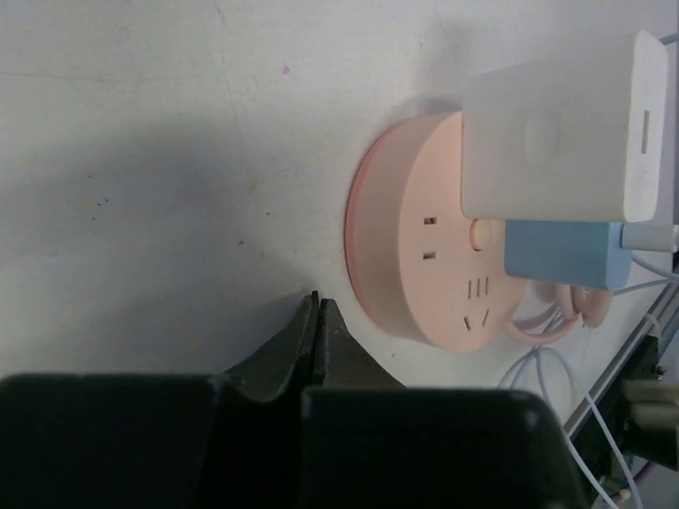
**Question:** Distance of the plug near [562, 252] from the lens? Reply in plain English.
**Answer:** I'd estimate 0.168 meters.

**Question:** Distance of the adapter block near [562, 127] from the lens? Reply in plain English.
**Answer:** I'd estimate 0.128 meters.

**Question:** Distance of the pink socket disc near [419, 286] from the lens? Reply in plain English.
**Answer:** I'd estimate 0.151 meters.

**Question:** Distance of the surface at [596, 258] from the lens? Reply in plain English.
**Answer:** I'd estimate 0.158 meters.

**Question:** Distance of the round socket hub near [424, 265] from the lens? Reply in plain English.
**Answer:** I'd estimate 0.152 meters.

**Question:** Distance of the surface at [667, 293] from the lens? Reply in plain English.
**Answer:** I'd estimate 0.484 meters.

